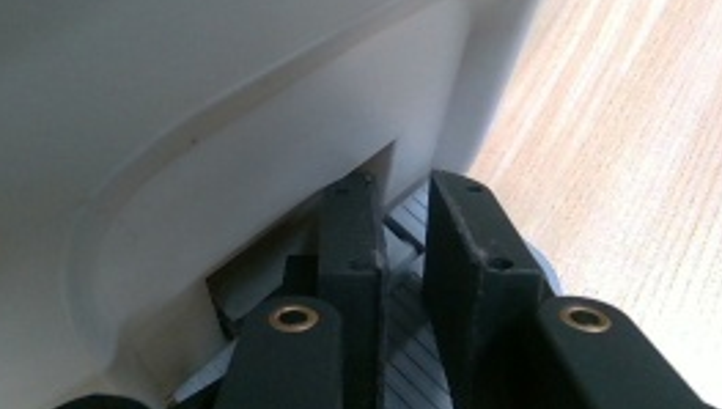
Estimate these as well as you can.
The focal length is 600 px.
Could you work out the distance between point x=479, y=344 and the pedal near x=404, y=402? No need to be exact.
~2 centimetres
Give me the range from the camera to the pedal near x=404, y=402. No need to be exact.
Around 9 centimetres.
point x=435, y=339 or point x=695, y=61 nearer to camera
Point x=435, y=339 is closer.
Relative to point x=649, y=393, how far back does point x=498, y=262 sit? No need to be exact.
Estimated 2 centimetres.
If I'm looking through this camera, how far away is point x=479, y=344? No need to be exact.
It's about 7 centimetres away.
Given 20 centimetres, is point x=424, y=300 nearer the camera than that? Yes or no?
yes
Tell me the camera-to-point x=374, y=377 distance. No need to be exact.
8 centimetres.
